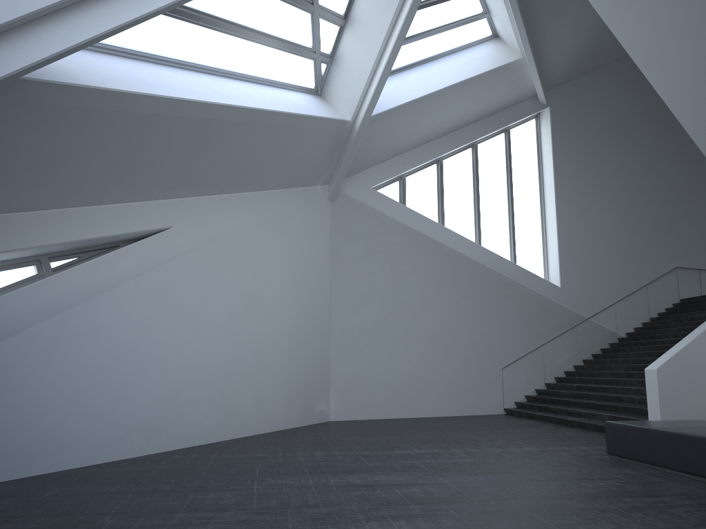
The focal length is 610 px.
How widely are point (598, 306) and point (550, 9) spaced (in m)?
8.96

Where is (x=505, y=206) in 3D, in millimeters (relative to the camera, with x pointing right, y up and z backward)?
(4742, 1817, -19070)

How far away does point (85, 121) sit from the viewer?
25.4ft

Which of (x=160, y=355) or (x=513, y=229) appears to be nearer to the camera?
(x=160, y=355)

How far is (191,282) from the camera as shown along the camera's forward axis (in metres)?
10.5

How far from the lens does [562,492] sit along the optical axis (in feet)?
21.0

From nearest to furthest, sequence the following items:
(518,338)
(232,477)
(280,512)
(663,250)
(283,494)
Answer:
(280,512) < (283,494) < (232,477) < (518,338) < (663,250)

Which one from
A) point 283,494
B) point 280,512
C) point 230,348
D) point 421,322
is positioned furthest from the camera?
point 421,322

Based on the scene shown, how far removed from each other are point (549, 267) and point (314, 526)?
51.4ft

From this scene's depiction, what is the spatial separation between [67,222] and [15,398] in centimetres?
251

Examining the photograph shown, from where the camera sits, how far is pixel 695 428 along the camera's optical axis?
7.35 m

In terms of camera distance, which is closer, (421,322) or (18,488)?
(18,488)

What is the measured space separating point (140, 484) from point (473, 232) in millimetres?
13444

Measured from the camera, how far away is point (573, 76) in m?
20.1

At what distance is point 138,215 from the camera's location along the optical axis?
9750mm

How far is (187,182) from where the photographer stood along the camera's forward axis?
34.7ft

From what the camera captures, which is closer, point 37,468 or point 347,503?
point 347,503

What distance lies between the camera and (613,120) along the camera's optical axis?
20778 mm

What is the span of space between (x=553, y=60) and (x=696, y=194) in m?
8.14

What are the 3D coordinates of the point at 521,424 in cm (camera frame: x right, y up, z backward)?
(386, -367, -1398)

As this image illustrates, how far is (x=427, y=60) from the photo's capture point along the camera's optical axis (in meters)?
16.2

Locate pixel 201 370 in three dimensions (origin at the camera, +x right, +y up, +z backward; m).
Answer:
(-2.62, -1.85, -10.60)

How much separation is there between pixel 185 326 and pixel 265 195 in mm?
3928
